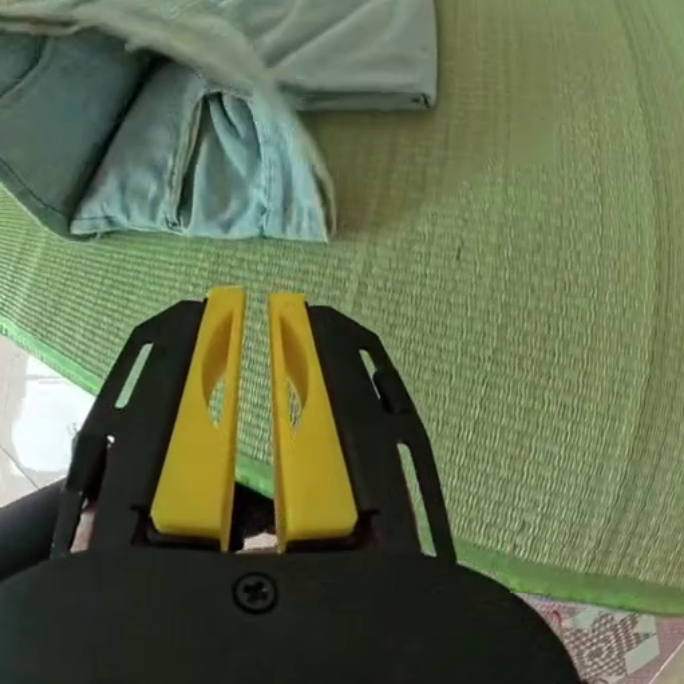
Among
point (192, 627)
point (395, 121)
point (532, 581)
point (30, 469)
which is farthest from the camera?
point (30, 469)

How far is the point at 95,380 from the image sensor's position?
0.376 m

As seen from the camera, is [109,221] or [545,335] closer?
[545,335]

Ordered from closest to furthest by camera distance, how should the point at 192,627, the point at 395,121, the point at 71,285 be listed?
the point at 192,627, the point at 395,121, the point at 71,285

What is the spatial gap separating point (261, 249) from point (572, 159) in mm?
287

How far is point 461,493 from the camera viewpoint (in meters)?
0.268

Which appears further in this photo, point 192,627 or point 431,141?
point 431,141

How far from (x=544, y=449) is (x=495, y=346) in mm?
84

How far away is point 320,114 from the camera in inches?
12.96

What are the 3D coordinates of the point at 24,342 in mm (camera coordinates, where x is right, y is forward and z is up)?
(-468, 427, -12)

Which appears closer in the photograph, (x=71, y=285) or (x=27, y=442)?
(x=71, y=285)

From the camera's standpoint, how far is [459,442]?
0.273 m

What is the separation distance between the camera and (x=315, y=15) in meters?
0.335

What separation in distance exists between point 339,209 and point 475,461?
0.760ft

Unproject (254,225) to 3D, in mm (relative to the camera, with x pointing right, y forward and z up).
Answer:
(-76, 320, 105)

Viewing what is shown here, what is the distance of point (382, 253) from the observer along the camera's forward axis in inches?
11.98

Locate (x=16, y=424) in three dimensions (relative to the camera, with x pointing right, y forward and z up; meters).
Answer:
(-1.544, 1.351, -0.461)

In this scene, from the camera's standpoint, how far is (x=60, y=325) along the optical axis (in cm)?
40.8

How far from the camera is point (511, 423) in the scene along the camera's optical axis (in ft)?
0.869

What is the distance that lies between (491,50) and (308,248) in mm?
270

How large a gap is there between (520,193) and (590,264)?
78 mm

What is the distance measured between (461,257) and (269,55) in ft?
1.006

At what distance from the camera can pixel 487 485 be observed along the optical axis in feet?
0.867
